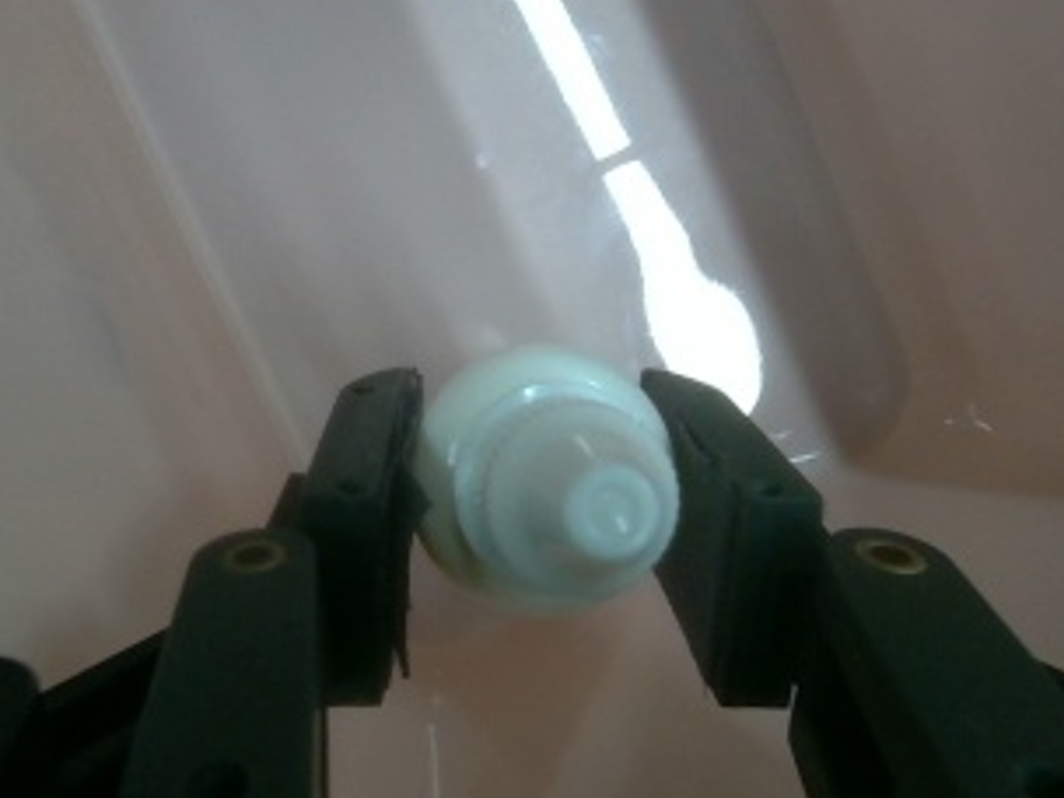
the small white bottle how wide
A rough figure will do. 28 mm
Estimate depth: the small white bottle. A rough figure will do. 73 mm
